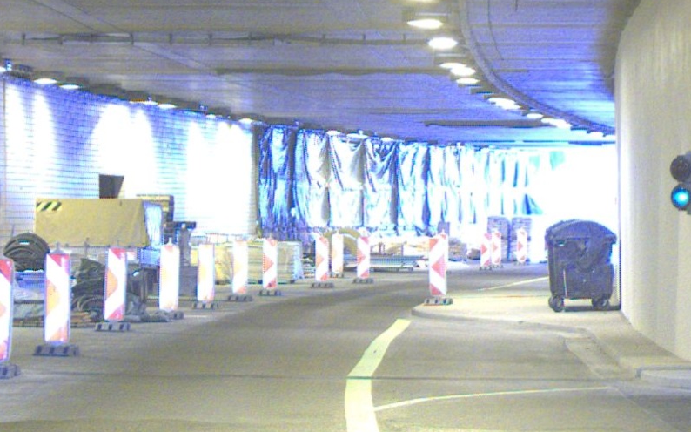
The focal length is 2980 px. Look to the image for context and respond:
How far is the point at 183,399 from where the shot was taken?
85.6 feet

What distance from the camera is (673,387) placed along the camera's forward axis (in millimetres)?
29022

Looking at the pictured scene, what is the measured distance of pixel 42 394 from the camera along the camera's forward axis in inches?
1038

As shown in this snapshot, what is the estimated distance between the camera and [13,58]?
172 ft

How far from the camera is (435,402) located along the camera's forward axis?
86.1 feet
